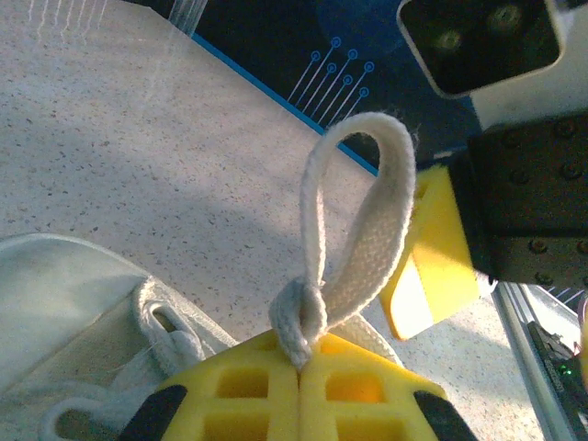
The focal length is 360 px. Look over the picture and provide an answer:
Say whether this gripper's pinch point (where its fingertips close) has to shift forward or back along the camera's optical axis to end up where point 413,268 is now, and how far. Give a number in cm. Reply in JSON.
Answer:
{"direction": "forward", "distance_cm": 2.2}

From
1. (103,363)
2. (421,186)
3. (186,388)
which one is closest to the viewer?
(186,388)

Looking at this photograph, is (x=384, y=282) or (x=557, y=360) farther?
(x=557, y=360)

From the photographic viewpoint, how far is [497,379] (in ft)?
1.06

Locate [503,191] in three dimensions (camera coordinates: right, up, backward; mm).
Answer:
(83, 11, -141)

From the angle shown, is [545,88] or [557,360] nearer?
[545,88]

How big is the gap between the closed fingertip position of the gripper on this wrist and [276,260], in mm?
179

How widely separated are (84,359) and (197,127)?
30.6 cm

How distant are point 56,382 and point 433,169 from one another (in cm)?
13.8

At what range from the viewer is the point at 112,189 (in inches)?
9.04

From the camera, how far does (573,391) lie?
1.210 ft

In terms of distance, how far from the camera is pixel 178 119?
0.36 m

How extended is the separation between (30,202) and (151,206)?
6.7cm

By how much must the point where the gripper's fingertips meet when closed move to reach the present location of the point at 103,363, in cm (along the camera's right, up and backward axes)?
(-5.5, -0.6, -0.7)

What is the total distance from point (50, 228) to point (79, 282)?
0.301 feet

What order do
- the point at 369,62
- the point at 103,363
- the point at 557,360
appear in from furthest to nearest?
the point at 369,62, the point at 557,360, the point at 103,363

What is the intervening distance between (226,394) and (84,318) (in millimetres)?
61

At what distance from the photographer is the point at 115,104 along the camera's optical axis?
311 mm

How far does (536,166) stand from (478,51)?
47 mm

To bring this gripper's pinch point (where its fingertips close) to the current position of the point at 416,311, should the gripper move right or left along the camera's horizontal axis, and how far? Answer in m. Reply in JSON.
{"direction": "right", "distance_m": 0.038}

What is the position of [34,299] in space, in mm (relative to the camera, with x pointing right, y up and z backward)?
(-74, -23, -101)

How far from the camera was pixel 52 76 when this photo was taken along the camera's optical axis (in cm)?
29.0

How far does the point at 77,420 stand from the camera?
8.8 cm

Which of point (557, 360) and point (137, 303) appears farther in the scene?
point (557, 360)

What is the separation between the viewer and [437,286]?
0.12 meters

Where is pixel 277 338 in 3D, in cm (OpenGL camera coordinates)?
(-0.3, -2.6, -7.7)

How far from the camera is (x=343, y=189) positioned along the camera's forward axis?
473mm
